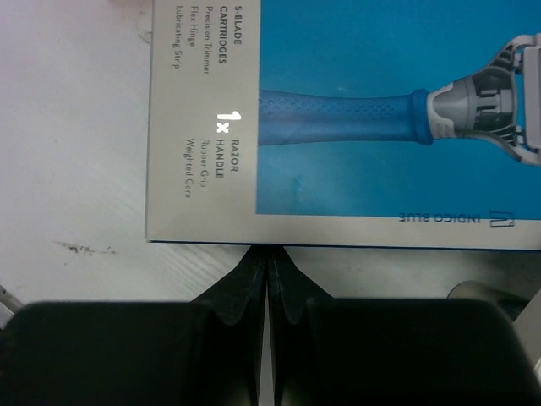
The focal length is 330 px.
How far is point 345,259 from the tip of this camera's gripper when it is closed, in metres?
0.04

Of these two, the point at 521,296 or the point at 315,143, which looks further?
the point at 521,296

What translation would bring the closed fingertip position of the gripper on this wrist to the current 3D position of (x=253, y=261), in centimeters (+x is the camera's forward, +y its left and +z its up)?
(-3.5, 0.2, -0.2)

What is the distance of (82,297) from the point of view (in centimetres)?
15.7

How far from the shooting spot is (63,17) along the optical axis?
0.533 ft

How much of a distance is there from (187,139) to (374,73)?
7.0 cm

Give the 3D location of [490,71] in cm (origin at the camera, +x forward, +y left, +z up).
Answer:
(11.5, -7.8, 4.6)

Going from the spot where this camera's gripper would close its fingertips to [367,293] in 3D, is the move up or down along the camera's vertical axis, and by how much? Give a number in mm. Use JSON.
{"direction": "down", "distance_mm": 23}

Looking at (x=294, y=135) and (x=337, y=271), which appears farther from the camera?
(x=337, y=271)

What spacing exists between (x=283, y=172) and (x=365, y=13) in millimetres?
63

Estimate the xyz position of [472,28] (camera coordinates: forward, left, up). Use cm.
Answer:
(11.6, -7.2, 6.1)

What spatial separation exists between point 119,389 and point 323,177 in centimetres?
9.7

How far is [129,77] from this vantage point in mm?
160

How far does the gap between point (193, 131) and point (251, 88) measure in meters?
0.03

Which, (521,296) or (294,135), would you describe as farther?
(521,296)

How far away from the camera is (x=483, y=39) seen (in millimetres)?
116

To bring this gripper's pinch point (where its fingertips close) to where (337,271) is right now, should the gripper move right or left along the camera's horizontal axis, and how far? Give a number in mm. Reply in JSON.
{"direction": "right", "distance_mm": 35}

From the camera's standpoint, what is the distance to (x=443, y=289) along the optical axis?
0.495 feet

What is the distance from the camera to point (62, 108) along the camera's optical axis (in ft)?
0.53

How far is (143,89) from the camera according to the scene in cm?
16.0

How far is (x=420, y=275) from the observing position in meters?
0.15

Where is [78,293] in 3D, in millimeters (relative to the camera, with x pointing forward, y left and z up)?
(158, 91, -44)

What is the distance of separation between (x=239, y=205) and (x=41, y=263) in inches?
4.38

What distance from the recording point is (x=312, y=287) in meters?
0.09

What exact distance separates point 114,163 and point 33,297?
0.08 metres
